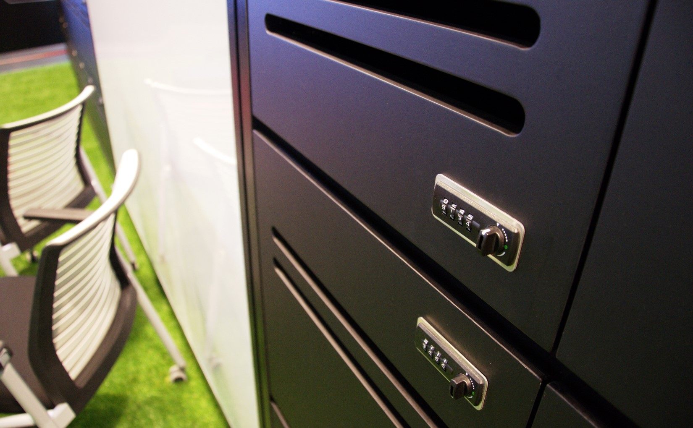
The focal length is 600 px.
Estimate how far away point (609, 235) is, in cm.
40.7
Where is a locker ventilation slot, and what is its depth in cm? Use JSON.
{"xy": [410, 77], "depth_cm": 53.7}
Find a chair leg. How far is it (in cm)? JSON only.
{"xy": [158, 327], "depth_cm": 146.2}
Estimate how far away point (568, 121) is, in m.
0.411
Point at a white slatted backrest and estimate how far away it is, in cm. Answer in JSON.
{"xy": [85, 297], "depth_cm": 108.0}
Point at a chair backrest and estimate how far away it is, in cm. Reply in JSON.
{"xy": [83, 301], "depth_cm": 107.8}
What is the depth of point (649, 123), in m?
0.381
